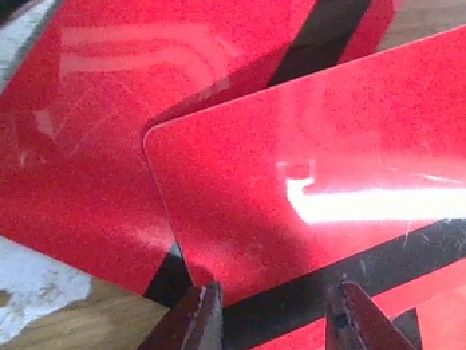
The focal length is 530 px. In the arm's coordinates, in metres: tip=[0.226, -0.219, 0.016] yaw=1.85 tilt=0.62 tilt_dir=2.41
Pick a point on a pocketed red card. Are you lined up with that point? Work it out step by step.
Pocketed red card: at (413, 169)
Where the gripper would land if lowered straight down: (265, 310)
Offset right in the picture ≈ 0.028 m
Offset up in the picture ≈ 0.025 m
Picture right, in the arm's axes = (cos(yaw), sin(yaw)) = (cos(1.85), sin(1.85)) = (-0.276, 0.961)
Picture up, in the arm's axes = (-sin(yaw), cos(yaw)) = (-0.961, -0.276)
Move = offset right × picture right + offset up × picture up = 0.028 × (-0.276, 0.961) + 0.025 × (-0.961, -0.276) = (-0.032, 0.020) m
Target = tip + move = (0.226, -0.219) + (-0.032, 0.020) = (0.194, -0.199) m
Distance to move = √((-0.032)² + 0.020²) = 0.038 m
Lined up (within 0.02 m)? 0.038 ≥ 0.02, so no
